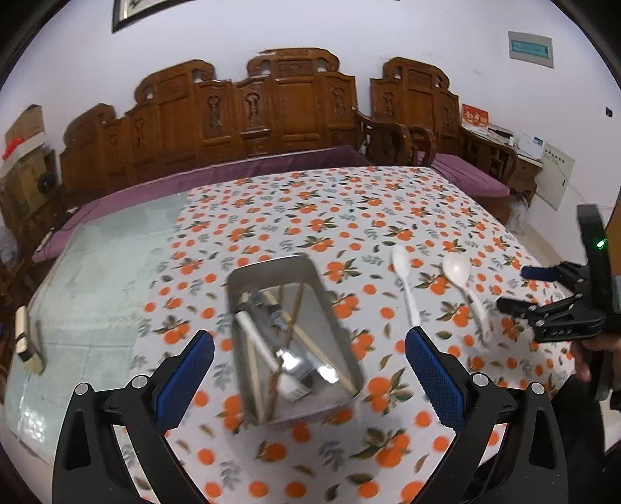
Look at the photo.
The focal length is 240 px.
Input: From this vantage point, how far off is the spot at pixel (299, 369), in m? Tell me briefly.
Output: Somewhere near 0.258 m.
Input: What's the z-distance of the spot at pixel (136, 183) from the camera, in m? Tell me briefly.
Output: It's roughly 1.120 m from the lens.
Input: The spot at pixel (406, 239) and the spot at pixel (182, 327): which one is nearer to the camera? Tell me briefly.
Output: The spot at pixel (182, 327) sits closer.
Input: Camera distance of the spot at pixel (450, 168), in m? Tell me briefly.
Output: It's roughly 1.031 m from the lens.
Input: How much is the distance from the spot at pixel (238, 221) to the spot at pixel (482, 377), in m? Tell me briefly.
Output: Roughly 0.512 m.
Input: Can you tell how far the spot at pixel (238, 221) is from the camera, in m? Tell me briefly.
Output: That's 0.505 m.
